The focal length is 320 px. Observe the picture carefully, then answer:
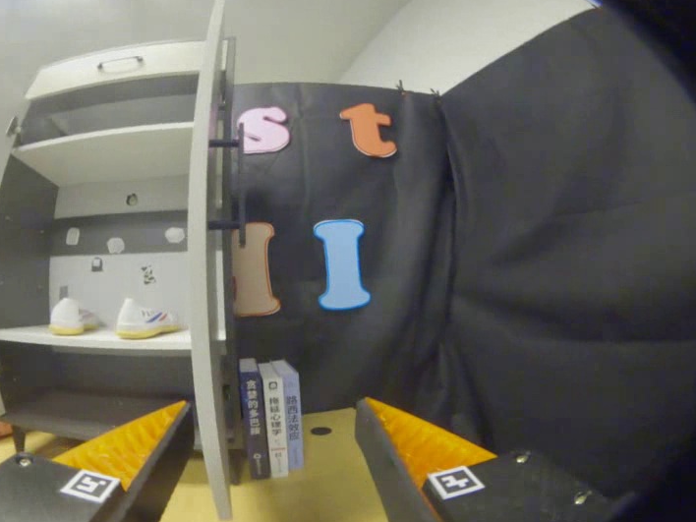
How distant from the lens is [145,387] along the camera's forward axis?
666 mm

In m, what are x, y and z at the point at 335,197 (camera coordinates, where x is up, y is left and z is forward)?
(0.244, 0.036, 1.045)

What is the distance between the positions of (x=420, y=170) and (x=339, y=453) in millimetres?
1068

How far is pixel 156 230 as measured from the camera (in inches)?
28.26

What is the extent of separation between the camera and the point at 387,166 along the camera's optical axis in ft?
3.67

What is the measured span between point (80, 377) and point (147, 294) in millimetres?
350

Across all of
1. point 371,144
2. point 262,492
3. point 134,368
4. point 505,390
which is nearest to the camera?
point 262,492

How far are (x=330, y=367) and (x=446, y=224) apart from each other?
0.71 m

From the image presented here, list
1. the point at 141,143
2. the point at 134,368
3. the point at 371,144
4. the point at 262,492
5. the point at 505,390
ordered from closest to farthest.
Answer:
the point at 262,492 < the point at 141,143 < the point at 134,368 < the point at 505,390 < the point at 371,144

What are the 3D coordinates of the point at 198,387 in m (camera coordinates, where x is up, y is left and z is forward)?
(-0.125, 0.124, 0.226)

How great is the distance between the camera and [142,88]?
1.741 feet

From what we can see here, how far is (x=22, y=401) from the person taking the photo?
332mm

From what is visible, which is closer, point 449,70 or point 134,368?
point 134,368

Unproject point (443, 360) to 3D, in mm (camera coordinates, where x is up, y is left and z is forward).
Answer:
(-419, -386, 1127)

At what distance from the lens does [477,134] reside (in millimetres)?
1051

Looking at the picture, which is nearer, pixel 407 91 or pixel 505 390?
pixel 505 390

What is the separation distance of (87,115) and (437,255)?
4.024 feet

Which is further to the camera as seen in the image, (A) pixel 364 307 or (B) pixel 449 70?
(B) pixel 449 70

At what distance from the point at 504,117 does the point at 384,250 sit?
717 millimetres

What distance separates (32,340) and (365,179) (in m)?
1.09

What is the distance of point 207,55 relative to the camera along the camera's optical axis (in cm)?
27.3

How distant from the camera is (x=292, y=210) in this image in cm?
99.8

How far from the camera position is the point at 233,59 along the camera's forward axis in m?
0.56
